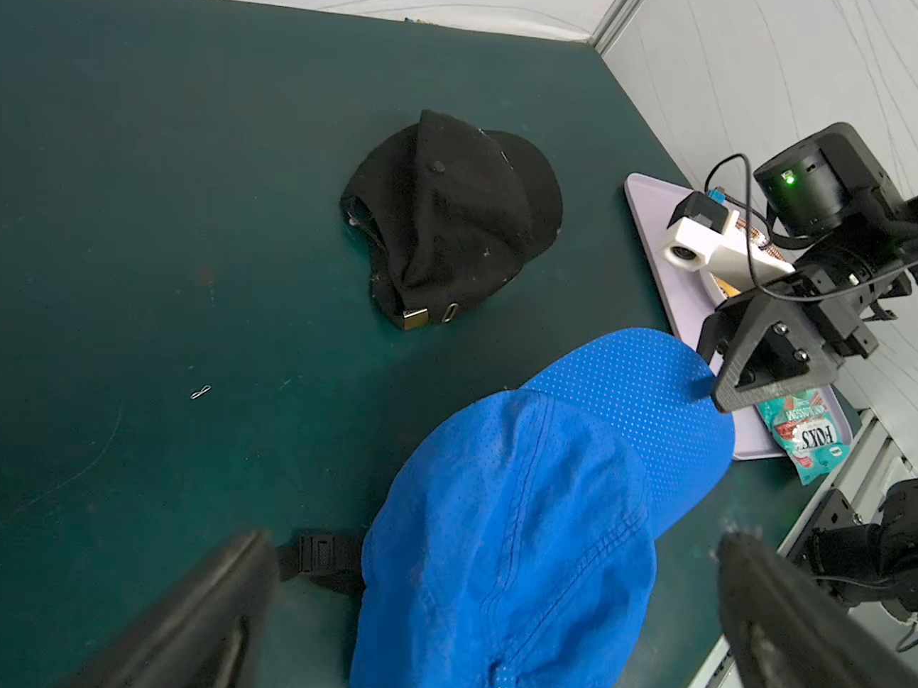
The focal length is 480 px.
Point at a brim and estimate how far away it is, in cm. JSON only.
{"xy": [637, 378], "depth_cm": 31.6}
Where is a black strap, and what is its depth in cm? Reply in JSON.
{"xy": [319, 555], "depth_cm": 29.9}
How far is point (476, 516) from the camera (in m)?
0.244
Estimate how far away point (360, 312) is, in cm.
39.4
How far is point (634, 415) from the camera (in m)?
0.310
